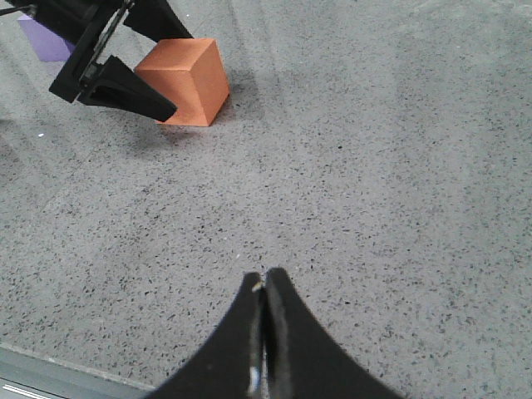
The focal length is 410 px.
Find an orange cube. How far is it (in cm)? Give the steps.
Position in the image: (184, 68)
Opposite edges: (170, 39), (196, 126)
Size in pixels = sqrt((196 - 170)^2 + (126 - 39)^2) = 91 px
True size ≈ 8.7 cm
Depth = focal length * true size / size in pixels = 410 * 8.7 / 91 = 39.2 cm
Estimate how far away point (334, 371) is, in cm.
6.7
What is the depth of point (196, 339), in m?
0.244
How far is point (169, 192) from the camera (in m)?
0.341
